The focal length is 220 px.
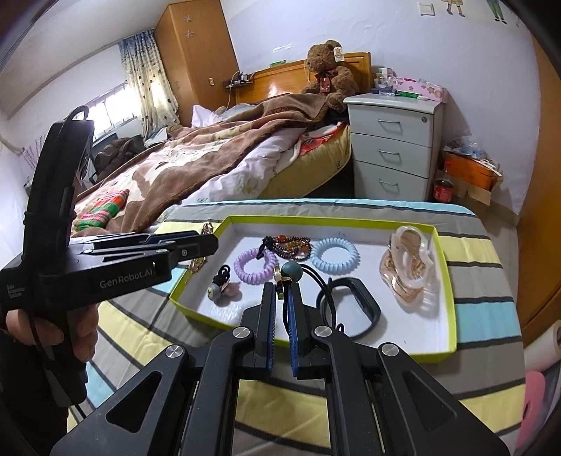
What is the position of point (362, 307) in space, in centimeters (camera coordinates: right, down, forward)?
(7.9, 6.8, 18.7)

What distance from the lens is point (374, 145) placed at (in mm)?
829

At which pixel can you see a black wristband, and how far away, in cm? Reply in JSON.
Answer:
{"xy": [354, 302], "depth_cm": 19.7}

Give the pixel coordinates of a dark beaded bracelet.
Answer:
[288, 246]

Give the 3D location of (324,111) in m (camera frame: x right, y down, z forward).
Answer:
(0.228, -0.616, 0.931)

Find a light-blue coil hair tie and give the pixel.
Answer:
(334,255)

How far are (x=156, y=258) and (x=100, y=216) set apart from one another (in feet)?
2.581

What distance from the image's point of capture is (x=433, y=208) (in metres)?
0.271

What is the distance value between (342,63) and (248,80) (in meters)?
1.093

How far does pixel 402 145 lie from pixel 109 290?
96.5cm

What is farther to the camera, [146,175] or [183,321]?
[146,175]

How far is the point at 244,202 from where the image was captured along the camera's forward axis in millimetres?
389

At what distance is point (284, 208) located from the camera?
0.343m

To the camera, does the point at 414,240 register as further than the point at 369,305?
Yes

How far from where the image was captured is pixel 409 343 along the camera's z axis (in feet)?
0.491

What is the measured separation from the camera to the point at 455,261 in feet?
0.642

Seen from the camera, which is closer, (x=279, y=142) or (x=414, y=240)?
(x=414, y=240)

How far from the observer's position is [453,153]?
2.484 feet

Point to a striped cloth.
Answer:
(473, 312)

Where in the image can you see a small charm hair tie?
[219,284]

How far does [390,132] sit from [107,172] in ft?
7.908

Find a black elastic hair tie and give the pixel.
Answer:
(326,298)

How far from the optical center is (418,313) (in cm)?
16.8
